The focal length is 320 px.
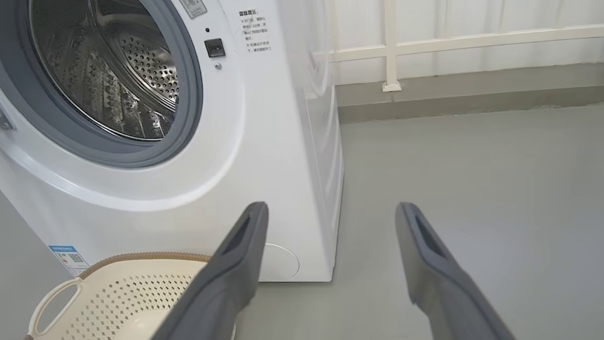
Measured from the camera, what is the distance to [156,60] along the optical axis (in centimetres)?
73.3

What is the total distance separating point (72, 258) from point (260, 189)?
1.557 feet

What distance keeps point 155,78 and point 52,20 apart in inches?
8.70

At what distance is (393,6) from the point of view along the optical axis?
3.217ft

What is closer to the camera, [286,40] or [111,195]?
[286,40]

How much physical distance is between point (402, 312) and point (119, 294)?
0.513 m

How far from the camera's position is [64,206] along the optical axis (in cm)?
58.6

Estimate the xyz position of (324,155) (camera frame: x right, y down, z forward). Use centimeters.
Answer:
(4.1, -2.6, 57.2)

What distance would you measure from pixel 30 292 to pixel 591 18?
69.21 inches

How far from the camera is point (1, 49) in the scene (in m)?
0.456

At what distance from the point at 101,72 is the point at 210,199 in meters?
0.427

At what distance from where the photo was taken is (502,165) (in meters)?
0.832

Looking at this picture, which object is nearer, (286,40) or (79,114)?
(286,40)

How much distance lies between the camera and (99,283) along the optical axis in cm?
59.2

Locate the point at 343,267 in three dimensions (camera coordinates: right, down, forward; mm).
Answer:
(84, 194, 646)

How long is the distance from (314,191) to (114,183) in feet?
1.125

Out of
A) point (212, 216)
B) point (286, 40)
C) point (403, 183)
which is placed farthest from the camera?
point (403, 183)

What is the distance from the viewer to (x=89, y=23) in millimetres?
672

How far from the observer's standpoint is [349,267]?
0.644m

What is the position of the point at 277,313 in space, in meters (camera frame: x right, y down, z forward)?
(-0.043, 0.257, 0.589)

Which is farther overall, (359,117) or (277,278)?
(359,117)

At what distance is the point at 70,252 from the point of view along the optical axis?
0.672m

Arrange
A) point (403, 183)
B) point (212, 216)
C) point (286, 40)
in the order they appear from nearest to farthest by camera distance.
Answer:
point (286, 40) → point (212, 216) → point (403, 183)
